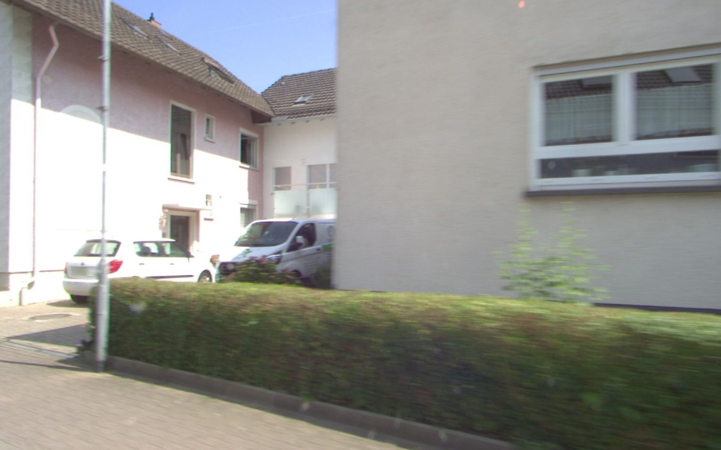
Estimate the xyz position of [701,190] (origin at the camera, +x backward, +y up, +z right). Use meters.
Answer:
(-4.25, 0.30, 3.13)

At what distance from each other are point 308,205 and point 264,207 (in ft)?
14.4

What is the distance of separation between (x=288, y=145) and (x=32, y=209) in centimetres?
983

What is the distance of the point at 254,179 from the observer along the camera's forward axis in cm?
1911

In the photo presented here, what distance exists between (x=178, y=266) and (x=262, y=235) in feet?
7.40

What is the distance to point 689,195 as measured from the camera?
14.2ft

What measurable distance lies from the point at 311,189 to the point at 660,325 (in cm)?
1266

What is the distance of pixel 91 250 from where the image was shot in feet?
37.0

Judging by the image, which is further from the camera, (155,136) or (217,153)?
(217,153)

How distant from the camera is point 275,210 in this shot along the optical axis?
16669 millimetres

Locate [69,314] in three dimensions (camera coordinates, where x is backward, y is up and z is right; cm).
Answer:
(-946, -170, -575)

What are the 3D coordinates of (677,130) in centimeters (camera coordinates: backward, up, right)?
(-457, 89, 311)

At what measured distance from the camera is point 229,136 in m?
17.6

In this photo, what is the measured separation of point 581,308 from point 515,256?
1.23 meters

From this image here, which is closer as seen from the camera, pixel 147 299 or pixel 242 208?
pixel 147 299

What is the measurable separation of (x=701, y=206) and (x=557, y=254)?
1660mm

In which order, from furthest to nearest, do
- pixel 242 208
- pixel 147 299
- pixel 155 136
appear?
pixel 242 208 → pixel 155 136 → pixel 147 299

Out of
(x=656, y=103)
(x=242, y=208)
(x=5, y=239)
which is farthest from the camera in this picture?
(x=242, y=208)

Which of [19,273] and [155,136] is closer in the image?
[19,273]

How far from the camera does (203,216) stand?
640 inches

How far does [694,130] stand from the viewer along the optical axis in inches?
177

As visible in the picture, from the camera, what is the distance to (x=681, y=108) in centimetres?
456

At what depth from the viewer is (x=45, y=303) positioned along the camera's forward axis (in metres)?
11.0
